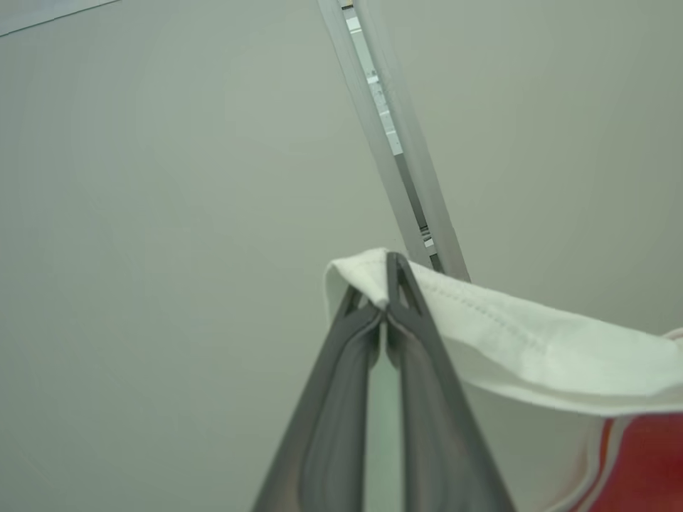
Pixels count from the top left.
Does pixel (629, 306) lie beyond 100 centimeters of the camera?
A: No
B: Yes
A
Does pixel (137, 18) lie beyond 70 centimeters of the camera?
A: Yes
B: No
B
Does pixel (160, 164) lie beyond 23 centimeters of the camera?
A: Yes
B: No
A
Does pixel (643, 92) lie beyond 30 centimeters of the camera?
A: No
B: Yes
B
Does pixel (15, 493) lie beyond 24 centimeters of the camera?
A: Yes
B: No
A
Does pixel (61, 27) lie beyond 25 centimeters of the camera?
A: No
B: Yes
B
Tell me if pixel (562, 195) is beyond 110 centimeters from the camera.
A: No
B: Yes
A
